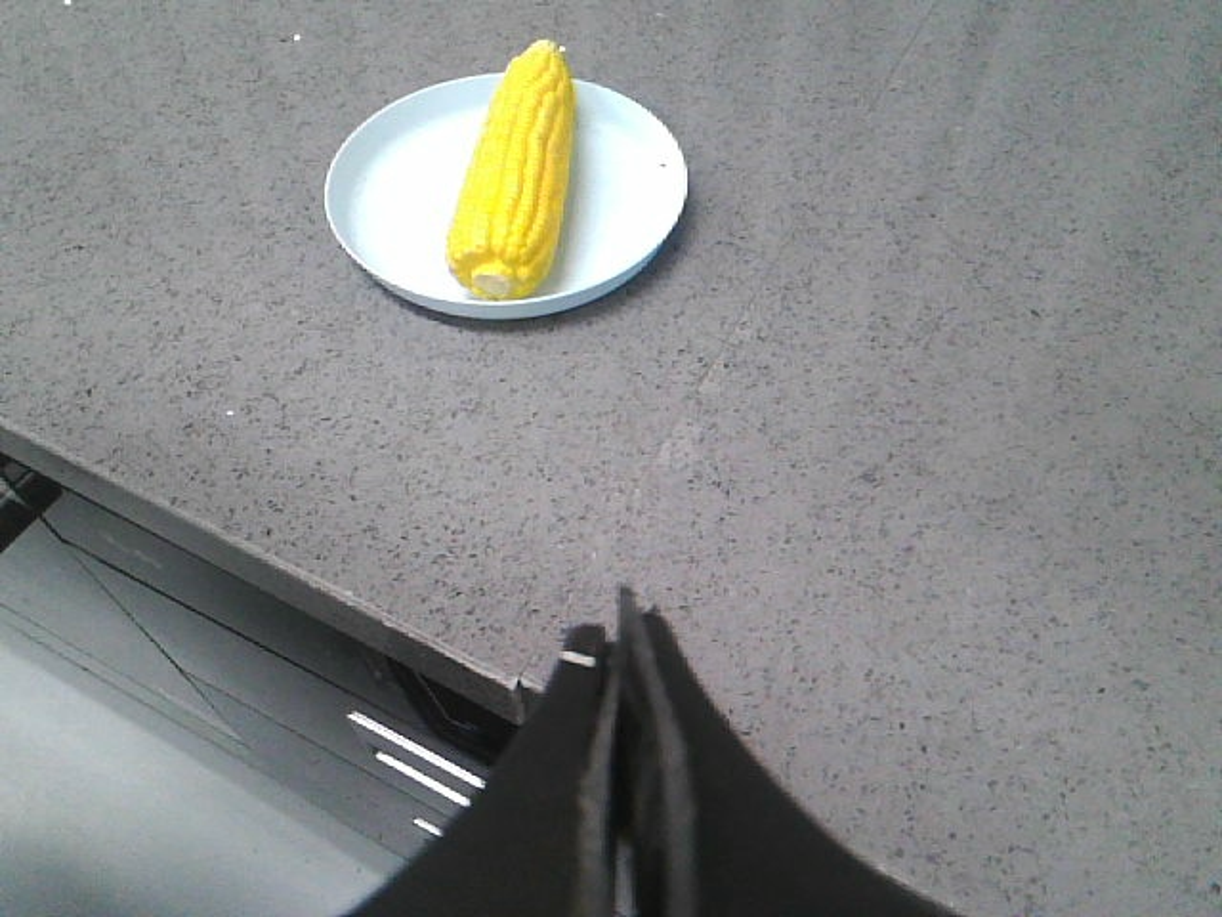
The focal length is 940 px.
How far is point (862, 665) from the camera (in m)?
0.347
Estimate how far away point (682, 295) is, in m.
0.462
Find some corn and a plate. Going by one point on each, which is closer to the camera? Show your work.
Corn: pixel (503, 239), depth ≈ 42.4 cm
Plate: pixel (396, 172), depth ≈ 51.3 cm
Comparison: 42.4 < 51.3
Closer: corn
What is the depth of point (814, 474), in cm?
39.7
